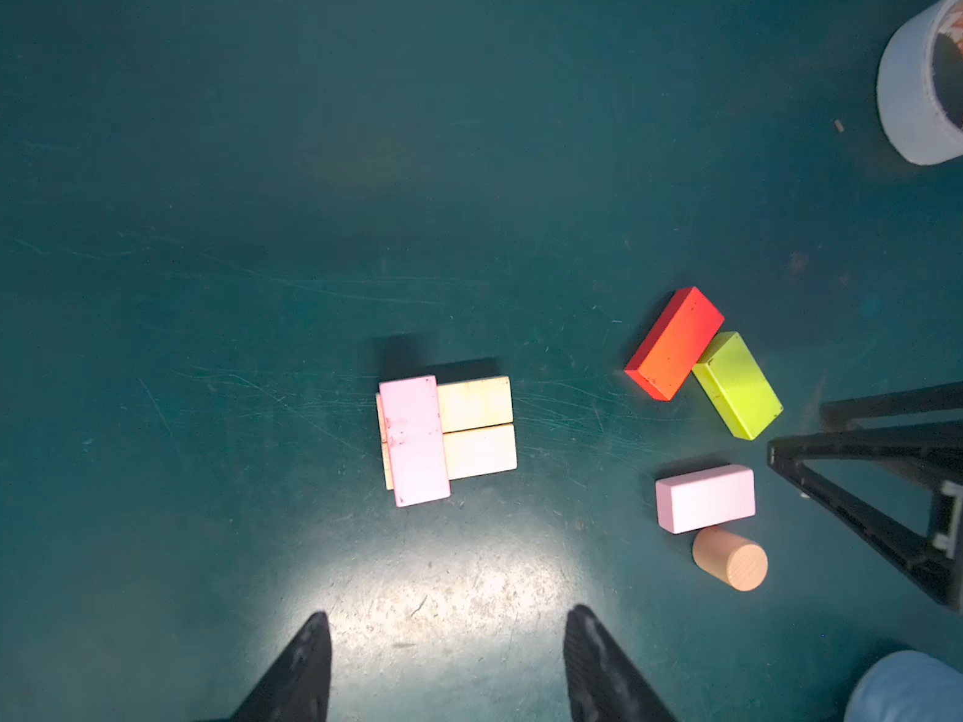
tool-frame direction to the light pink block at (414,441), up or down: down
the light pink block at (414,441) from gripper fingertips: 12.0 cm
